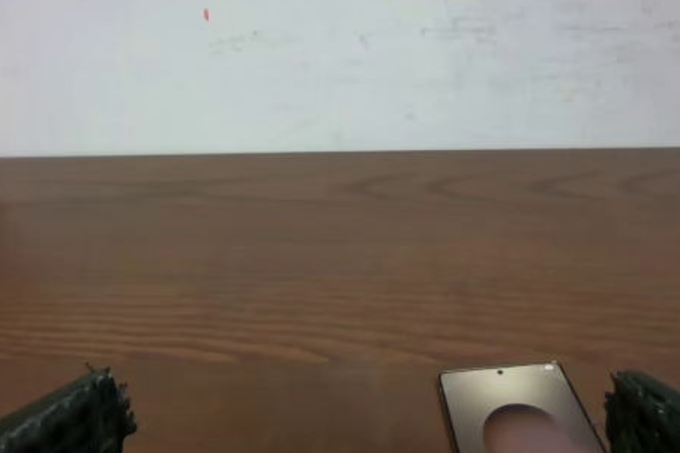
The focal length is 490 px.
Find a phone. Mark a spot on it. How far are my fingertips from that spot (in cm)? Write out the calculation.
Where the fingertips would meet: pixel (351, 401), depth ≈ 9.5 cm
Phone: pixel (527, 446), depth ≈ 26.3 cm
Ahead = object depth − fingertip depth = 26.3 − 9.5 = 16.8 cm
Right of the fingertips ≈ 9.4 cm
Down from the fingertips ≈ 8.4 cm
Straight-line distance = √(ahead² + right² + down²) = √(16.8² + 9.4² + 8.4²) = 21.0 cm
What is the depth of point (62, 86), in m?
0.595
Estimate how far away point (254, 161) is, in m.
0.603
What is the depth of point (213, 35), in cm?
55.4
